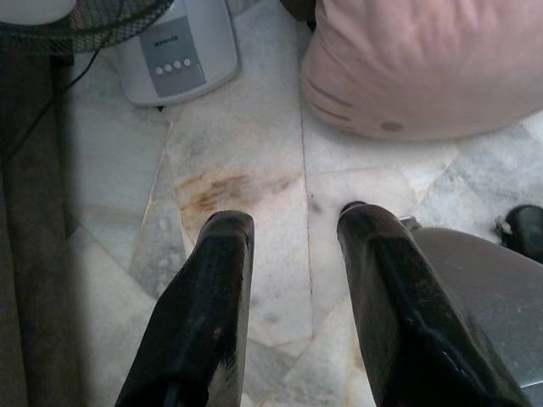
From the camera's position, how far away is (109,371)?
2.328 feet

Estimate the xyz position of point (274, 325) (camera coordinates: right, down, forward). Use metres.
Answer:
(0.001, 0.233, 0.653)

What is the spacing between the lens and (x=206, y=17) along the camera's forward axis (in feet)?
1.977

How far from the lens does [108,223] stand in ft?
2.292

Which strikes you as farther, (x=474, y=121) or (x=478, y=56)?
(x=474, y=121)

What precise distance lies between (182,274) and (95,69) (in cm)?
76.1

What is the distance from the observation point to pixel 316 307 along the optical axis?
64.4cm

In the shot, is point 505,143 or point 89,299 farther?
point 89,299

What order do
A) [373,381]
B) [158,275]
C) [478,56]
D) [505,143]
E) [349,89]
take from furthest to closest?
[158,275] → [505,143] → [349,89] → [478,56] → [373,381]

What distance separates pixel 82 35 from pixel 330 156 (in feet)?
1.386

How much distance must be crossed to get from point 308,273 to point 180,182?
0.303 meters

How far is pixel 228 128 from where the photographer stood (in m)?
0.659

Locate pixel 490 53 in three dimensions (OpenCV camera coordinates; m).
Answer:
(0.216, -0.148, 0.342)

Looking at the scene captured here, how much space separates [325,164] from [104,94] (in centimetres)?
45.9

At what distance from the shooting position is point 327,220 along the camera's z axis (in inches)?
25.19

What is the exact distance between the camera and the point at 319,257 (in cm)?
64.2

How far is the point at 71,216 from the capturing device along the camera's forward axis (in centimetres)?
70.8
